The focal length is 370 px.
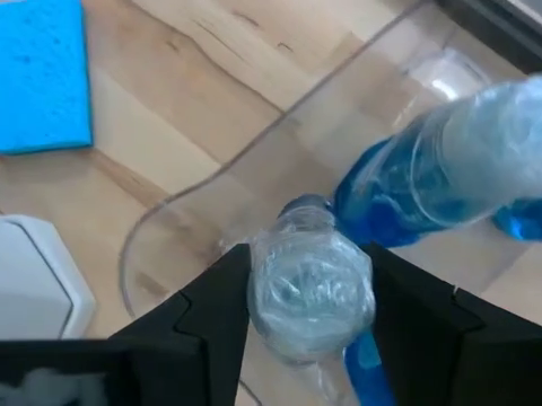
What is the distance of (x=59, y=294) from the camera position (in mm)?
214

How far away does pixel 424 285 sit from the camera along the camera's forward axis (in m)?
0.076

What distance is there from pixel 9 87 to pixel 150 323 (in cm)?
25.6

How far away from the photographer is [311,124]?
0.247m

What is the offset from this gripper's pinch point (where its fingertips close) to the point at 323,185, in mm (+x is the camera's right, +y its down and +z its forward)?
(22, -29, 135)

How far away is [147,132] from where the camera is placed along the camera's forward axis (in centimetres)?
25.1

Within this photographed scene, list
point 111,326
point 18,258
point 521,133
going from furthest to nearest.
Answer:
point 111,326 > point 18,258 > point 521,133

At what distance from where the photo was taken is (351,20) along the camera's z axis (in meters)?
0.251

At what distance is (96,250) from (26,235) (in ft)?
0.134

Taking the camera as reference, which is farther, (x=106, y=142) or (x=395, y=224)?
(x=106, y=142)

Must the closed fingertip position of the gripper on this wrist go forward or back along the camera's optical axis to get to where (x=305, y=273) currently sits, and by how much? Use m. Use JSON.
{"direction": "back", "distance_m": 0.021}

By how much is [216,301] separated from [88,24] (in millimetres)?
265

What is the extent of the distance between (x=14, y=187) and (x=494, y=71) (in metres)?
0.337

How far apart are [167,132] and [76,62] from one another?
7.5 cm

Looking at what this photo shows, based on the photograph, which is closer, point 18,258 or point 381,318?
point 381,318

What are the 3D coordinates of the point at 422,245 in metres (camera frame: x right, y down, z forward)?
(0.100, 0.028, 0.239)

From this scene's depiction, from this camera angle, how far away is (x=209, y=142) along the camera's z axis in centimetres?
24.9

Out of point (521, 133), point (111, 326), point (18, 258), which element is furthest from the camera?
point (111, 326)

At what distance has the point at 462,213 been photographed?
11.1cm

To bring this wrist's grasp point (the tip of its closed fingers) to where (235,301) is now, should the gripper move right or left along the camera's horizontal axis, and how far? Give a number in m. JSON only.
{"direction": "left", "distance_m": 0.020}

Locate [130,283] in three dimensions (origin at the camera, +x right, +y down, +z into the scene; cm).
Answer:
(-9.3, 5.3, 24.4)

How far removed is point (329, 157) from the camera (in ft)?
0.805

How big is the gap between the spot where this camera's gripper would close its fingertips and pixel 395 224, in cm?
5.1

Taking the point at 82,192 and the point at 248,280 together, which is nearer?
the point at 248,280

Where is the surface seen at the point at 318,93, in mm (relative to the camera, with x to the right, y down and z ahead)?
(33, -75, 249)

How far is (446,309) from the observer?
0.066 meters

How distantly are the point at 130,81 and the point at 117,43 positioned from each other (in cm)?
3.0
